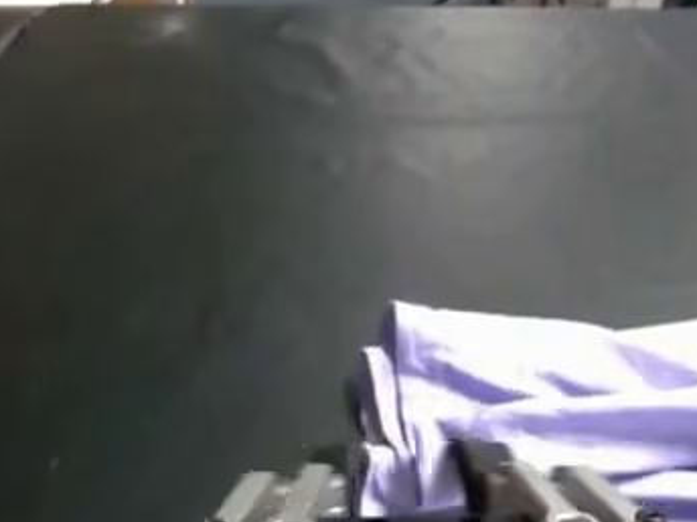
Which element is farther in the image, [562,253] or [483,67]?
[483,67]

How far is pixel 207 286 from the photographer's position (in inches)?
13.52

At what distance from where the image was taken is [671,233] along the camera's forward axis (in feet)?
1.217

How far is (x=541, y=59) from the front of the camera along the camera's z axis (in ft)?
1.726

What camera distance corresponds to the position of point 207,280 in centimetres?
34.7

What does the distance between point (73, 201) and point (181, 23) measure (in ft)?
0.795

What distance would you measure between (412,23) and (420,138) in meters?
0.179

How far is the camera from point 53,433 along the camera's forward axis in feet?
0.918

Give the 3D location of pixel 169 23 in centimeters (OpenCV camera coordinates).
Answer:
(-14.9, -19.8, 57.5)

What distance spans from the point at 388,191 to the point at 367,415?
0.548 feet

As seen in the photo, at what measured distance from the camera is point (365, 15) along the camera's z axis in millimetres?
585

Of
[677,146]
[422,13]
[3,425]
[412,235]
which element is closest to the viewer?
[3,425]

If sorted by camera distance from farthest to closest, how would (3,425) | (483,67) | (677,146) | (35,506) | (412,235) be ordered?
(483,67), (677,146), (412,235), (3,425), (35,506)

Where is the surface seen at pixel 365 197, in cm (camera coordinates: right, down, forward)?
(1.1, -3.7, 39.7)

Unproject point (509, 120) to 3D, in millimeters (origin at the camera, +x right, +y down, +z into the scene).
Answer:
(112, -97, 460)

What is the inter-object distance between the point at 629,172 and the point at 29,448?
0.364 metres

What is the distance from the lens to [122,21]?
57.9 centimetres

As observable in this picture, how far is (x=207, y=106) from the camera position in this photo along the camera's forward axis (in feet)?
1.560

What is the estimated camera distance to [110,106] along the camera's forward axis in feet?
1.563

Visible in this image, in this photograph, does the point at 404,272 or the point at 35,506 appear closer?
the point at 35,506

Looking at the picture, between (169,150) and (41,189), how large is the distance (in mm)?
79

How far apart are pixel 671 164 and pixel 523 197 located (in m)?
0.109

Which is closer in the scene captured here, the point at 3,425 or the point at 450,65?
the point at 3,425
